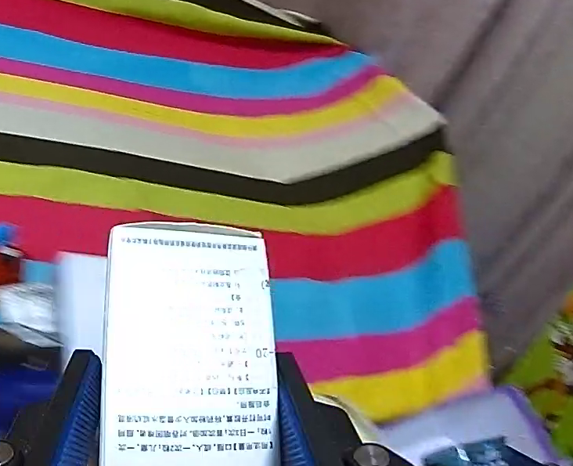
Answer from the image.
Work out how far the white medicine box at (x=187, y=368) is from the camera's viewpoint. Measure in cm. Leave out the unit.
9.7
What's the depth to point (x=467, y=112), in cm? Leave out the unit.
75.5
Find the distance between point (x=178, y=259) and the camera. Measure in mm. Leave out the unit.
107
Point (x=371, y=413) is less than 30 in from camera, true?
yes
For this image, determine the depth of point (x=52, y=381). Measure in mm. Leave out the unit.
177
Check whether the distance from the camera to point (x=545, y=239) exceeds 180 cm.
no
